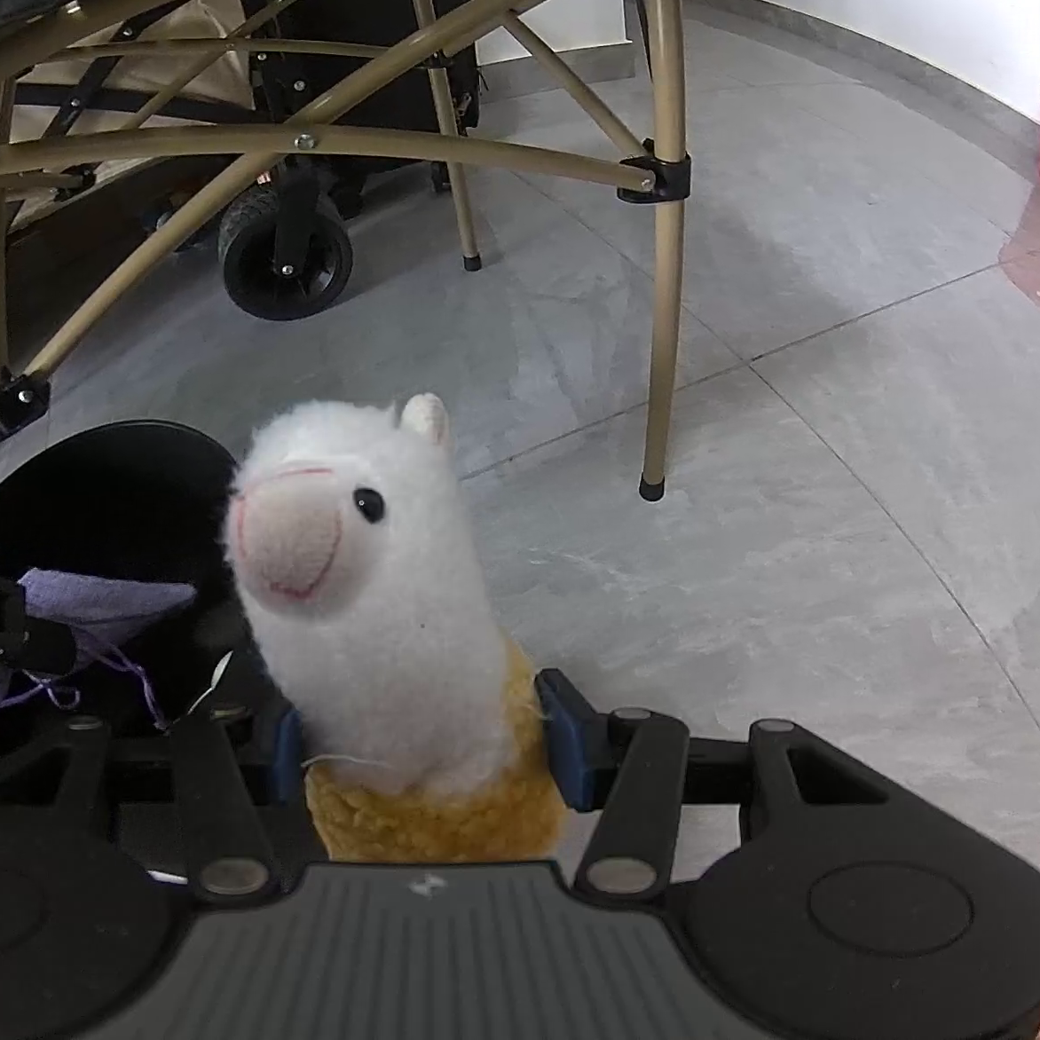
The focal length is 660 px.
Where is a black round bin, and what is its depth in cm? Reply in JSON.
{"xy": [120, 500], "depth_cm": 37.0}
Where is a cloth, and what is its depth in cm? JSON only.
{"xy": [106, 613], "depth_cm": 24.1}
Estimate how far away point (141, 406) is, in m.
0.780
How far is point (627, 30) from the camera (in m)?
1.183
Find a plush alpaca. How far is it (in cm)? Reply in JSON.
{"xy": [357, 569], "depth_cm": 10.0}
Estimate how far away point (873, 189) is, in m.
0.866
